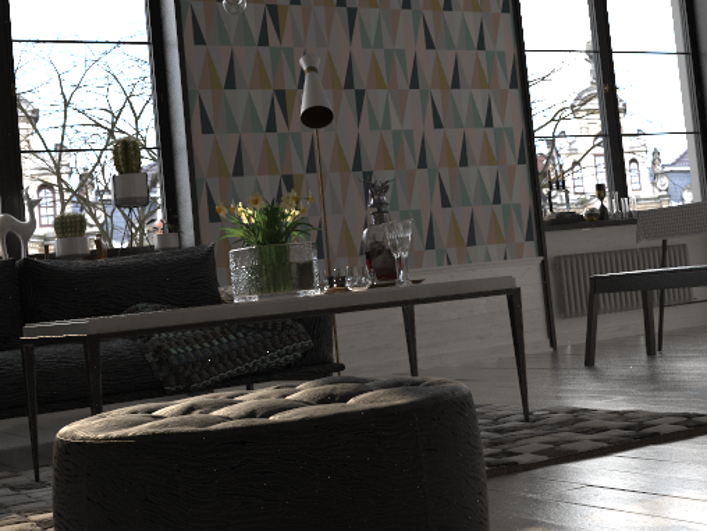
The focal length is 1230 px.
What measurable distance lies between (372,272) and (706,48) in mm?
5221

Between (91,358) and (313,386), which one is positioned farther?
(91,358)

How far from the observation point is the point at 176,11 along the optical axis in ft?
22.0

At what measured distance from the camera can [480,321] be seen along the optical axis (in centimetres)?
755

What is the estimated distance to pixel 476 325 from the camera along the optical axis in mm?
7535

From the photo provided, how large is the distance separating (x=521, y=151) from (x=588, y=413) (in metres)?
3.92

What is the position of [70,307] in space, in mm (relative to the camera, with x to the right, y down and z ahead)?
(-1169, 168, 5216)

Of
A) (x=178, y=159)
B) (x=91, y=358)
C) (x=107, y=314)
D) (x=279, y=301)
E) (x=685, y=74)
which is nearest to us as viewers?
(x=91, y=358)

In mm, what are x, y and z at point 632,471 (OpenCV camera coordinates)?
(690, 509, 3041)

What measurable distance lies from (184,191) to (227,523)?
505 cm

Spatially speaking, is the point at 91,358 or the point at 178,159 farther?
the point at 178,159

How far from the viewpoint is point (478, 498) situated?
2.04 m

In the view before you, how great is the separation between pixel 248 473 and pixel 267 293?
216 centimetres

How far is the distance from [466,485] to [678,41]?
766 centimetres

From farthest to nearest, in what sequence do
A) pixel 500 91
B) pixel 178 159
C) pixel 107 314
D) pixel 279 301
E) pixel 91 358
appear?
1. pixel 500 91
2. pixel 178 159
3. pixel 107 314
4. pixel 279 301
5. pixel 91 358

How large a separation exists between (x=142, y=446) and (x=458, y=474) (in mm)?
496

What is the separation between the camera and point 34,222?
20.9 feet

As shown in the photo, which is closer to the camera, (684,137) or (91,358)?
(91,358)

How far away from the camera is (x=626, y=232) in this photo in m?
8.53

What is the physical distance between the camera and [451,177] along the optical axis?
752 cm

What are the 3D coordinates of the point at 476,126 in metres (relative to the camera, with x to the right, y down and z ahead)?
(0.77, -0.87, 7.63)

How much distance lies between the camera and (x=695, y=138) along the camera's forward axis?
349 inches

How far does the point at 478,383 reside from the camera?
5959 mm
